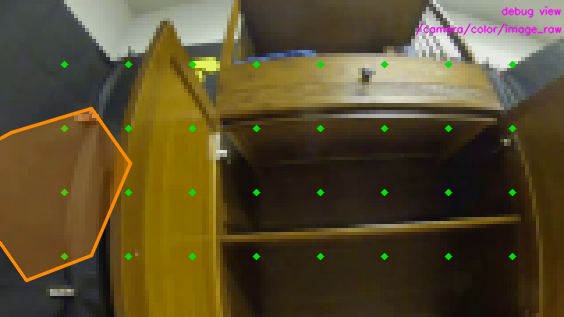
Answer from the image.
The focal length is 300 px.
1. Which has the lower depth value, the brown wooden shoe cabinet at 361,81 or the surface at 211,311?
The surface at 211,311.
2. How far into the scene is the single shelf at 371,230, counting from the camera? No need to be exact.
0.41 m.
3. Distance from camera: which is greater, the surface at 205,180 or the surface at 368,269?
The surface at 368,269.
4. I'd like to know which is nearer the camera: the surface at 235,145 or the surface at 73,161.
The surface at 235,145.
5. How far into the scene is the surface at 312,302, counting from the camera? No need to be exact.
0.70 m.
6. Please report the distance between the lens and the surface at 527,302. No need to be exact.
0.32 m.
